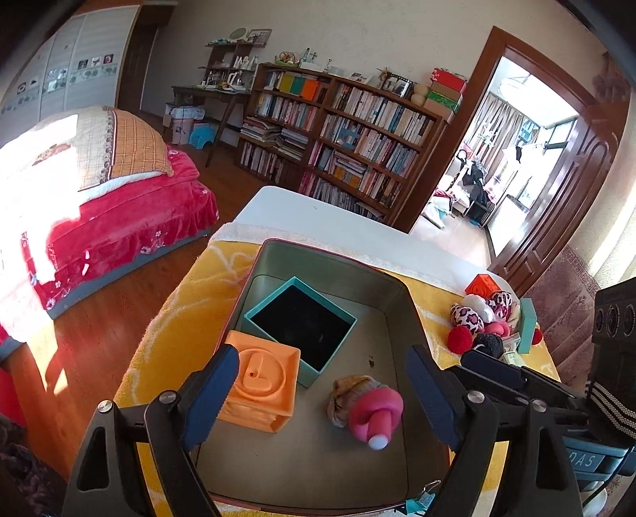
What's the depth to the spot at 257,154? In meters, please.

Approx. 1.99 meters.

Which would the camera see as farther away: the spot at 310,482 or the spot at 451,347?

The spot at 451,347.

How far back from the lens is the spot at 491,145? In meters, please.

Approx. 2.85 meters.

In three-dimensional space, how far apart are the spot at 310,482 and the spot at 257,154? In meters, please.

Approx. 2.35 meters.

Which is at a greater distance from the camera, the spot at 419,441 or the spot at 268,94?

The spot at 268,94.

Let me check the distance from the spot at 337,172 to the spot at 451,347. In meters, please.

Approx. 1.69 meters.

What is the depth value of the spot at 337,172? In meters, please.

Approx. 1.73 meters.

